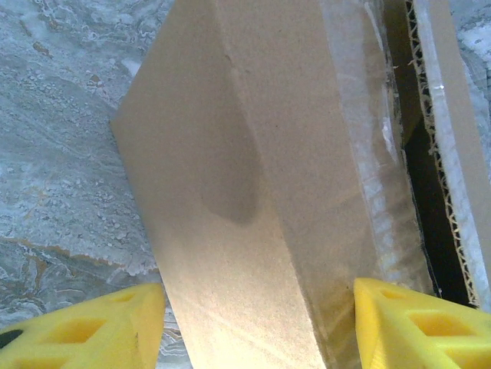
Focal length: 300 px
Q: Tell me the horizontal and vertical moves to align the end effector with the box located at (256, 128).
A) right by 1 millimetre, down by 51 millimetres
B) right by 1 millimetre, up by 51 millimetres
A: B
